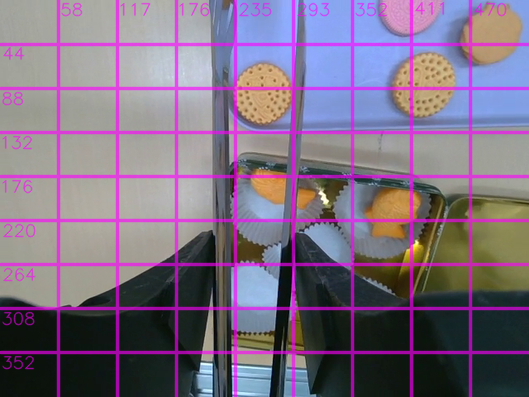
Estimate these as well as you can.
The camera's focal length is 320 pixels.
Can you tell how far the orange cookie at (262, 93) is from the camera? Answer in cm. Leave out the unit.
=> 26.2
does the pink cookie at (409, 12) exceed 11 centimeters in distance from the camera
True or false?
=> True.
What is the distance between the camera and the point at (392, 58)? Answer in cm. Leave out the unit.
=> 25.6
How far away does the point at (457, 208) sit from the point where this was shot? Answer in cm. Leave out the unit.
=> 29.2
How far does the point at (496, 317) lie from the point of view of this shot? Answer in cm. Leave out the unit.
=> 3.2
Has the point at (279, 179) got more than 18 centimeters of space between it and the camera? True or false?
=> True.
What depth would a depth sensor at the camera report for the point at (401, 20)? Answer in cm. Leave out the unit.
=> 24.1
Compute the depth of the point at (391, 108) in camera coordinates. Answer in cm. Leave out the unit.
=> 26.7
